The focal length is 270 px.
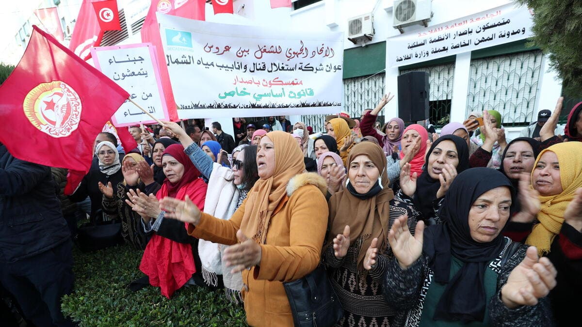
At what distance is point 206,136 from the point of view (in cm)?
522

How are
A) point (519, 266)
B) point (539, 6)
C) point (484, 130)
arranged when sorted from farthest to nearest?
point (484, 130) > point (539, 6) > point (519, 266)

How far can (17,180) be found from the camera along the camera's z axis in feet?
6.51

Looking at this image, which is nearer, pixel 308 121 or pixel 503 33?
pixel 503 33

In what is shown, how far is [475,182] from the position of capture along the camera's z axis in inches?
50.9

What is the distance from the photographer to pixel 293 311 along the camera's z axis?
4.60ft

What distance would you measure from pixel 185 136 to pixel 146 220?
80 cm

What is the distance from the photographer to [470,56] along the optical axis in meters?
6.30

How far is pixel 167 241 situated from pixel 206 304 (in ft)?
2.07

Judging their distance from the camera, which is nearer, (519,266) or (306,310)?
(519,266)

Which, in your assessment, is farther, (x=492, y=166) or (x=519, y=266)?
(x=492, y=166)

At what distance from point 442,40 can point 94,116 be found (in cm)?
726

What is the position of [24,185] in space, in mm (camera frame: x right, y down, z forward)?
(-2016, 169, 2033)

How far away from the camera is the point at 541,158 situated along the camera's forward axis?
1.69 meters

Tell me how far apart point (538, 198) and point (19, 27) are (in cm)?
2397

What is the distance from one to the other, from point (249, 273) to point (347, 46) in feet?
26.9

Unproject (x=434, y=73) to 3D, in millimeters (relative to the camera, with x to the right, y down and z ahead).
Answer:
(3717, -2340, 6957)

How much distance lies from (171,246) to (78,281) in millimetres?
1289

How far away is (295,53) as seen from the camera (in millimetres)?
4043

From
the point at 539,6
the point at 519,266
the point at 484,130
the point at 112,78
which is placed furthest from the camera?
the point at 112,78

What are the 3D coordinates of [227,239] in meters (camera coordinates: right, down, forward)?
(-0.39, 0.46, 1.63)

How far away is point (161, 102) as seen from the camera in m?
3.79

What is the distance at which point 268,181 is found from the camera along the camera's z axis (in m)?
1.64
